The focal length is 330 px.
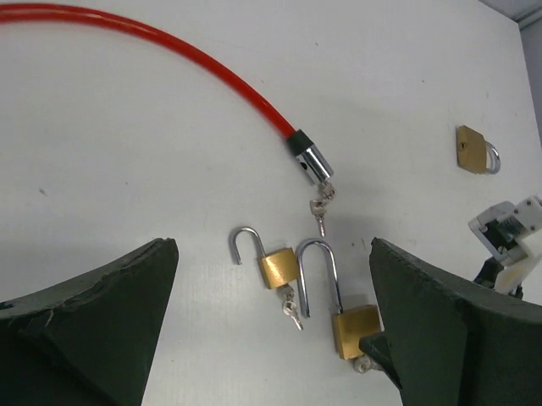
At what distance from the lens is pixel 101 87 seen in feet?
0.930

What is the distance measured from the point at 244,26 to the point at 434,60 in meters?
0.336

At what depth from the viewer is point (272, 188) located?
0.346 m

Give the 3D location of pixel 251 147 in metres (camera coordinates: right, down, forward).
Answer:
(-0.021, -0.061, 0.342)

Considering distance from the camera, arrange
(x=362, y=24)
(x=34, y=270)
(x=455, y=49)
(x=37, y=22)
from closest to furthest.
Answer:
(x=34, y=270) < (x=37, y=22) < (x=362, y=24) < (x=455, y=49)

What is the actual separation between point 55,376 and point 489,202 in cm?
60.7

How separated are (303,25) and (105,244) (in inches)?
13.32

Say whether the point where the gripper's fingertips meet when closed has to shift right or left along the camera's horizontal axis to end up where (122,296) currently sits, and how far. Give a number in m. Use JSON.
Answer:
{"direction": "left", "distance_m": 0.045}

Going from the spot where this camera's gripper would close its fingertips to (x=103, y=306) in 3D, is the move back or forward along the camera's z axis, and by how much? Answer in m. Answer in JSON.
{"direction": "back", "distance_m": 0.061}

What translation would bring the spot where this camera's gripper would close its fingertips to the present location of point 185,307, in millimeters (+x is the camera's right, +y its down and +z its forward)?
(-74, 69, 135)

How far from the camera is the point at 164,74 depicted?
312 mm

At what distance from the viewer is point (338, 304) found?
0.353 meters

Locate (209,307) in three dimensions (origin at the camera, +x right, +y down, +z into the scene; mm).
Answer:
(-55, 90, 294)

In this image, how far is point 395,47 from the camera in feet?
1.593

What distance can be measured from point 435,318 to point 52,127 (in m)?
0.293

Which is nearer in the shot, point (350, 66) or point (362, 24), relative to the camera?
point (350, 66)

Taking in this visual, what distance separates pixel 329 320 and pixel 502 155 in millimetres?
459

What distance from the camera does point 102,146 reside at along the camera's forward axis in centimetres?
27.6

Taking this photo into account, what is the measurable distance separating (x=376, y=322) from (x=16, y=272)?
33.2 cm

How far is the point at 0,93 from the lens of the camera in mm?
249

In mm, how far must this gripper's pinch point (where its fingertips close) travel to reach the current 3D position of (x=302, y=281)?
203

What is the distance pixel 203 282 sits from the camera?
296 millimetres

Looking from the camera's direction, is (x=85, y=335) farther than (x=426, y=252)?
No

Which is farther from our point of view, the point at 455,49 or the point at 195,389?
the point at 455,49

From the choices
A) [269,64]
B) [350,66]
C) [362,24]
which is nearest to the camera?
[269,64]

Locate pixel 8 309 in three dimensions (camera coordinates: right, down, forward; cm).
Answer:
(-5.6, 2.2, 7.0)

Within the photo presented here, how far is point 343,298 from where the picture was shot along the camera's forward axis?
0.363 m
